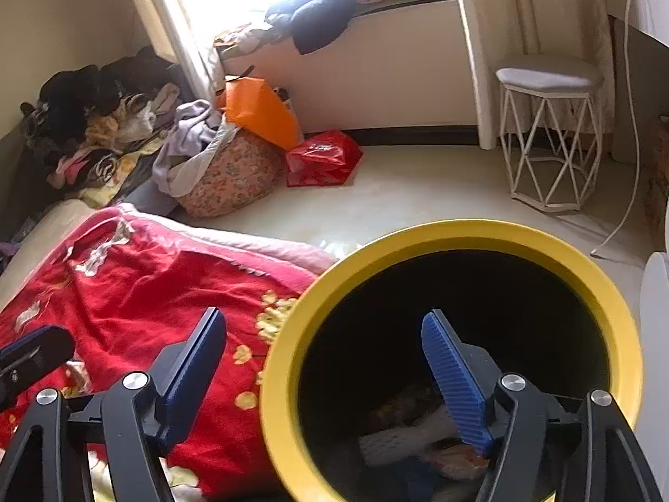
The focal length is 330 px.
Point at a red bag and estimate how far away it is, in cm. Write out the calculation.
Position in the image: (322, 160)
Opposite edges: (286, 159), (360, 157)
Span in pixels = sqrt((360 - 286)^2 + (159 - 157)^2) = 74 px
True span ≈ 35.2 cm
Distance = focal length * true span / span in pixels = 330 * 35.2 / 74 = 157.0 cm
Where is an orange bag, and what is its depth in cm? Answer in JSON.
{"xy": [256, 109], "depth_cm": 142.5}
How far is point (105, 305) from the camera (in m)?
0.38
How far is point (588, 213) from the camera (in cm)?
82.0
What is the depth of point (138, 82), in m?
1.53
